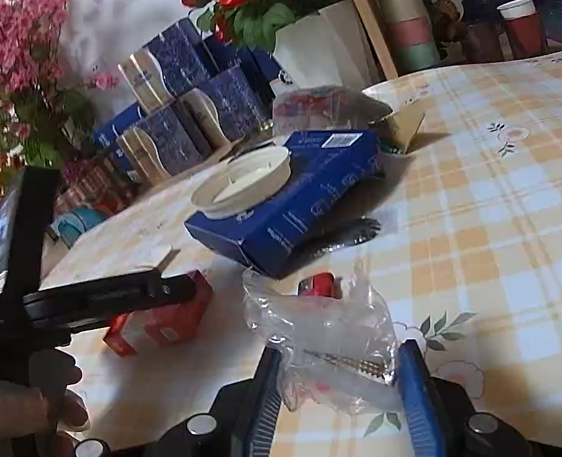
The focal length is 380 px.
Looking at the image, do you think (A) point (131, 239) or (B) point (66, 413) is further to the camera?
(A) point (131, 239)

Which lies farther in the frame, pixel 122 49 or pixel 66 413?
pixel 122 49

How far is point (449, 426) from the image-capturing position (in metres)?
0.067

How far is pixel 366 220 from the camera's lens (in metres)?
0.279

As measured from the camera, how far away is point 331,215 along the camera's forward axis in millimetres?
312

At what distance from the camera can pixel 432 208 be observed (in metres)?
0.253

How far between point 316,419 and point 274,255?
0.401ft

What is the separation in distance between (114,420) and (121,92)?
1.101m

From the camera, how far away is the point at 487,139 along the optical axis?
29.7 cm

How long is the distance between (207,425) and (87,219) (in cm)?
94.2

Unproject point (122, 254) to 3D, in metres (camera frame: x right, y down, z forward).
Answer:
(-0.231, 0.034, 0.522)

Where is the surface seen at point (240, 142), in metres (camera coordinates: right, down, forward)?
(-0.091, -0.188, 0.822)

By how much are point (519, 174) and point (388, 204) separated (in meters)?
0.103

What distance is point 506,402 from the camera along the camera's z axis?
0.119 metres

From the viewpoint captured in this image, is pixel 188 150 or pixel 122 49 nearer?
pixel 188 150

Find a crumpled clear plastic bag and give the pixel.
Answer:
(329,340)

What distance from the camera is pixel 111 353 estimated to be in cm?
30.8

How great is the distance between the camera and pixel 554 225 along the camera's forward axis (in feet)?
0.587
